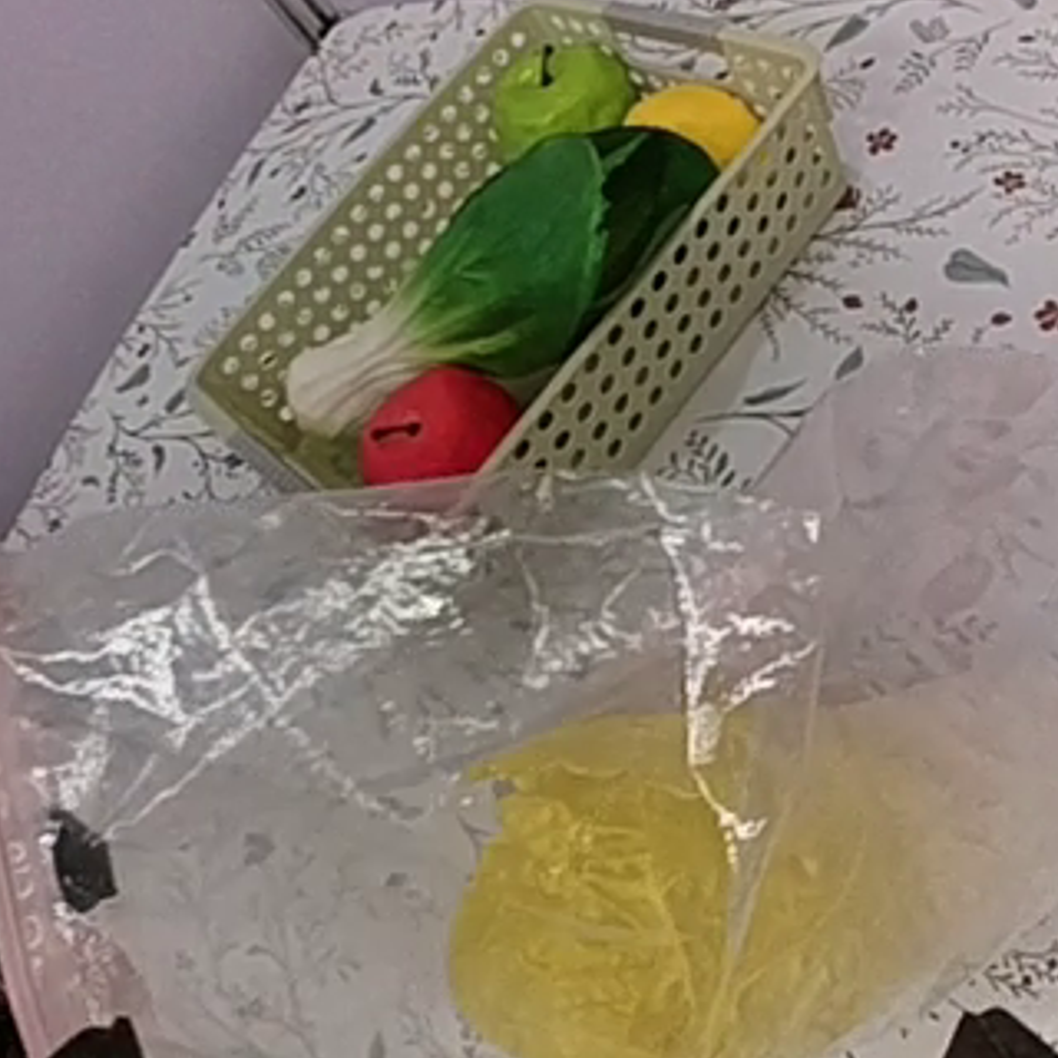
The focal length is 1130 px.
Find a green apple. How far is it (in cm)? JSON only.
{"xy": [563, 84], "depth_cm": 54.9}
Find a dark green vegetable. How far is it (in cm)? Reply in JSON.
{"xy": [524, 252], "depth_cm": 42.6}
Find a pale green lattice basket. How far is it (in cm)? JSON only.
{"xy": [735, 252], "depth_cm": 47.5}
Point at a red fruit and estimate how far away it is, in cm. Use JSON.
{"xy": [434, 424], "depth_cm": 47.2}
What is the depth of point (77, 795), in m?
0.18
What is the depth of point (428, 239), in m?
0.61
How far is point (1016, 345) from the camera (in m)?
0.43
